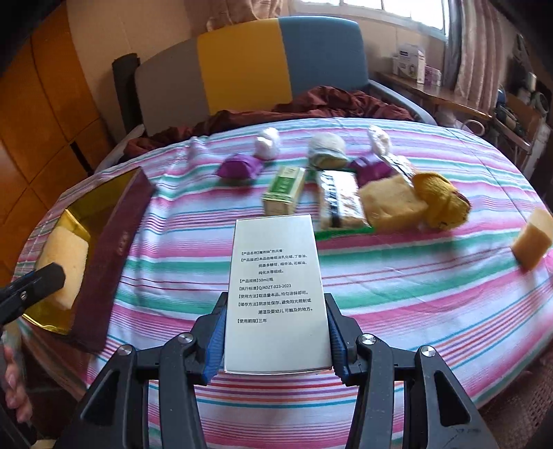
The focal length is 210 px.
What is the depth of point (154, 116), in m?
0.812
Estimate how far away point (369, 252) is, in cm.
19.9
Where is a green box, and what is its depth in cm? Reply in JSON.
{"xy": [284, 188], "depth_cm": 22.8}
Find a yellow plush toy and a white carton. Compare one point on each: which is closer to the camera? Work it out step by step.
Yellow plush toy: pixel (441, 200), depth ≈ 17.5 cm
White carton: pixel (275, 290), depth ≈ 10.7 cm
Depths: 10.7 < 17.5
Answer: white carton
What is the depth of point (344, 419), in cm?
11.0
